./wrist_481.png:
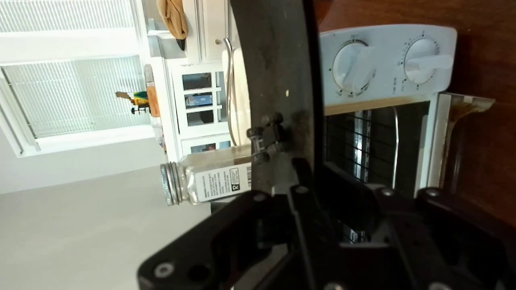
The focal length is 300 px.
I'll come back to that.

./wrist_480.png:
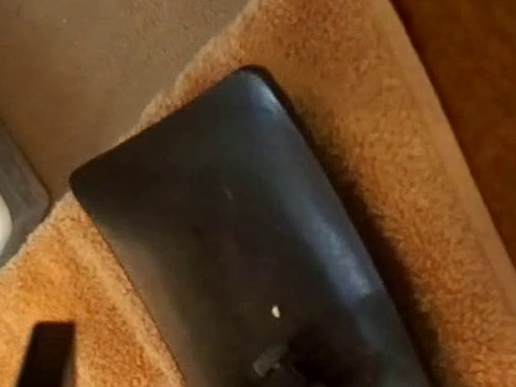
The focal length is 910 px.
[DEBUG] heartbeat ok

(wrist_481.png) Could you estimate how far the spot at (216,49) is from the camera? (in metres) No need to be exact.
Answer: 1.7
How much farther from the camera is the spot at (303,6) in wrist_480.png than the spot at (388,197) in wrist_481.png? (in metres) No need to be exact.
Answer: 0.2
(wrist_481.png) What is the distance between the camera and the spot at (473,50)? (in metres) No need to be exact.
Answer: 0.3
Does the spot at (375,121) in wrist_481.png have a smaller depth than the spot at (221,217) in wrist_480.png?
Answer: No.
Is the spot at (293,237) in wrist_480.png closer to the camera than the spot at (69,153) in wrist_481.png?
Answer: Yes.
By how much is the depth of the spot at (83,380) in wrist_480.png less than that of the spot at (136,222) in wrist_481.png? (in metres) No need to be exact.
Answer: 1.7
